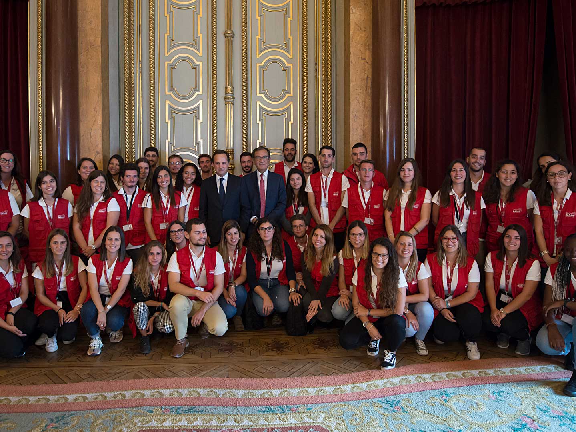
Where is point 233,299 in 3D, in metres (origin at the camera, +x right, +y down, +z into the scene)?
(-0.45, 0.68, 3.62)

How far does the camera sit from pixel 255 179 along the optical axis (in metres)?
4.28

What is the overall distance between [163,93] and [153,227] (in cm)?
240

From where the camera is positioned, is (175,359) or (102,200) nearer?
(175,359)

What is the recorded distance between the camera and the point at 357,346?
3289 mm

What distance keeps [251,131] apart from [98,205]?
2.54 meters

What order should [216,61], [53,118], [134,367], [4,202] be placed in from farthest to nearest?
[216,61] > [53,118] > [4,202] > [134,367]

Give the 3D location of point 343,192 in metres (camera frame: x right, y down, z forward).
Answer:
(0.53, -0.23, 4.31)

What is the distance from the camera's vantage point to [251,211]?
4245mm

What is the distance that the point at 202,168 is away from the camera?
15.8ft

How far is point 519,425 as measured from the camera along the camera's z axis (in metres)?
2.29

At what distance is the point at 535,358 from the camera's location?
10.3 feet

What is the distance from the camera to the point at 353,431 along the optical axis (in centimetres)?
223

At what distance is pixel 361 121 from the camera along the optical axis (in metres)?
5.27

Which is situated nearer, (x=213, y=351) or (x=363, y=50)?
(x=213, y=351)

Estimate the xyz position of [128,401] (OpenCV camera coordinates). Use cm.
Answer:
(-91, 105, 248)

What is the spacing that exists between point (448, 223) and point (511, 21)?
276 cm

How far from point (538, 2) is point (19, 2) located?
222 inches

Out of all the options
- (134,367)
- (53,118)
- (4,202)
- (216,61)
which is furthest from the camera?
(216,61)

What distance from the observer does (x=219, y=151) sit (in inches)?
167

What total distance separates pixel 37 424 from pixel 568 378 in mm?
3124

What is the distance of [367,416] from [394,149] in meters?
3.25
